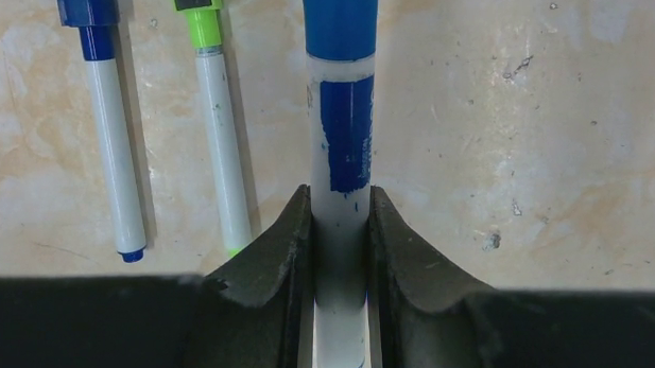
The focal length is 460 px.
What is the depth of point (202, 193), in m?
0.162
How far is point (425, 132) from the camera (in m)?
0.158
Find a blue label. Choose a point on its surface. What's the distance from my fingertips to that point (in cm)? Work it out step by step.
Where the fingertips would meet: pixel (341, 195), depth ≈ 14.9 cm
Blue label: pixel (345, 103), depth ≈ 9.6 cm
Ahead = object depth - fingertip depth = 9.6 - 14.9 = -5.3 cm
Right of the fingertips ≈ 0.1 cm
Down from the fingertips ≈ -2.6 cm
Total distance = sqrt(ahead^2 + right^2 + down^2) = sqrt((-5.3)^2 + 0.1^2 + (-2.6)^2) = 5.9 cm
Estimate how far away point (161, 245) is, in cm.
16.8
